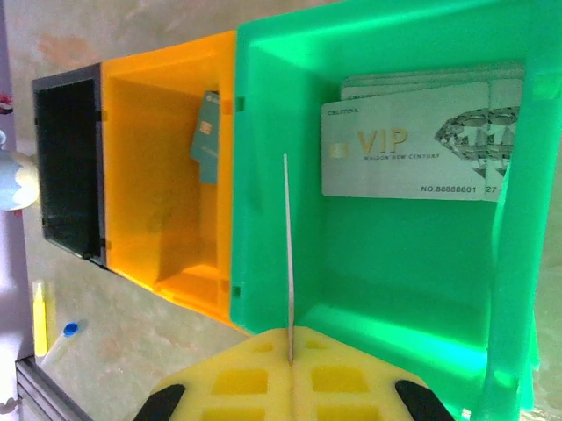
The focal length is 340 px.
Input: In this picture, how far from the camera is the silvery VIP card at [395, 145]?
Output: Roughly 17.6 cm.
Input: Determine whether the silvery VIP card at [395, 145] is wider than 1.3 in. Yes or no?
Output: Yes.
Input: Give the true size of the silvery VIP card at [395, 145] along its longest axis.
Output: Roughly 8.3 cm.
